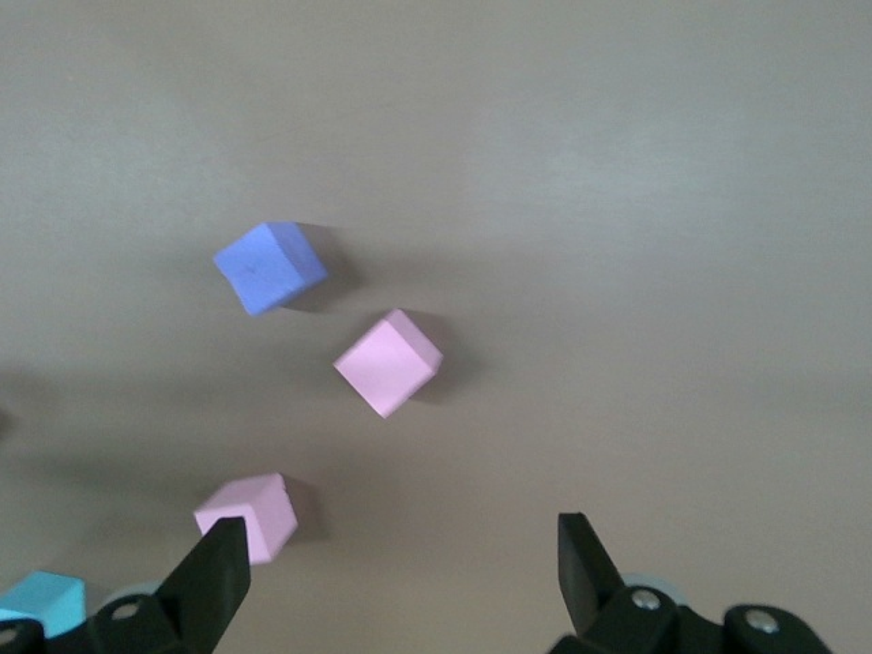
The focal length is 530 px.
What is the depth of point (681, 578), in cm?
49.8
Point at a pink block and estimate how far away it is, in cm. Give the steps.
Location: (395, 360)
Edges: (365, 335), (416, 390)
Size in pixels = √((416 - 365)² + (390 - 335)²) = 75 px
True size ≈ 6.1 cm
Distance = focal length · true size / size in pixels = 530 · 6.1 / 75 = 43.1 cm
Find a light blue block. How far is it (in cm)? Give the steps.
Location: (270, 265)
Edges: (234, 288), (306, 242)
Size in pixels = √((306 - 234)² + (288 - 242)²) = 85 px
True size ≈ 7.4 cm
Distance = focal length · true size / size in pixels = 530 · 7.4 / 85 = 46.1 cm
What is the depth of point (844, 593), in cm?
48.0
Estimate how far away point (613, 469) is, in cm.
48.6
